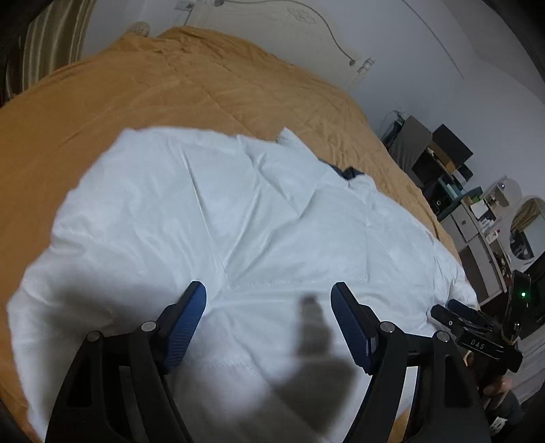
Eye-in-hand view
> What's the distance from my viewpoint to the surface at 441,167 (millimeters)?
1313 mm.
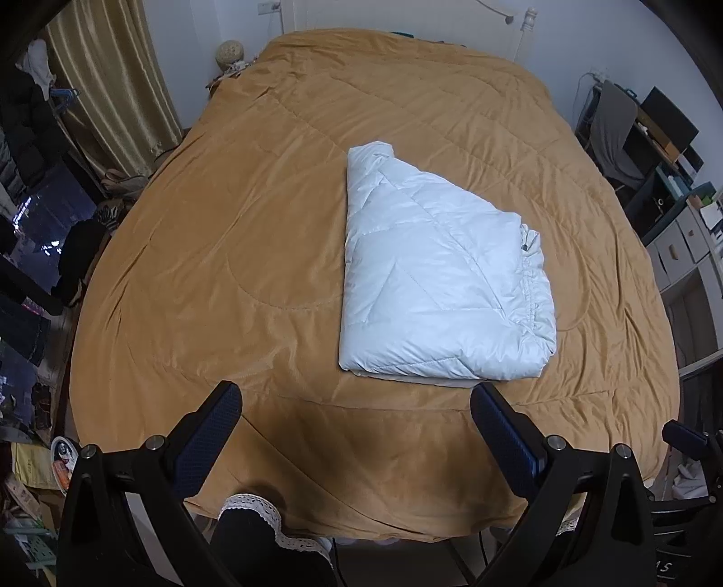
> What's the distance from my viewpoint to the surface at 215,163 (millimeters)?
573 mm.
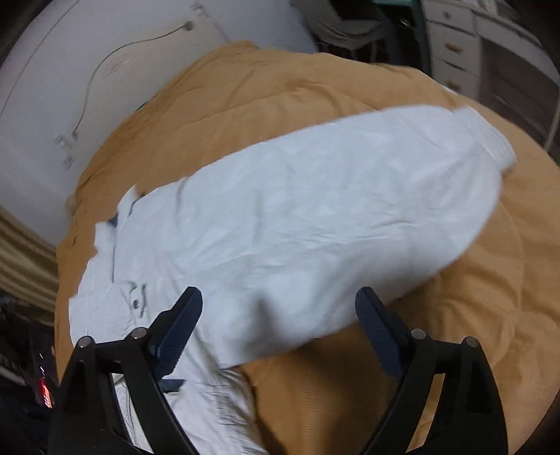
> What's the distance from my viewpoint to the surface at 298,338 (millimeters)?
198 mm.
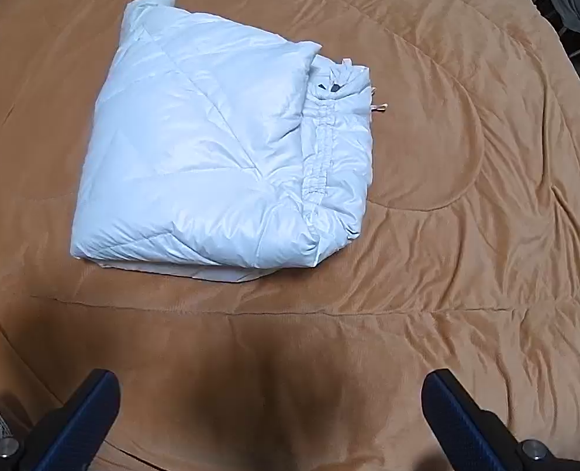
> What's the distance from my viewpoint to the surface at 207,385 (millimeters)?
340 mm.
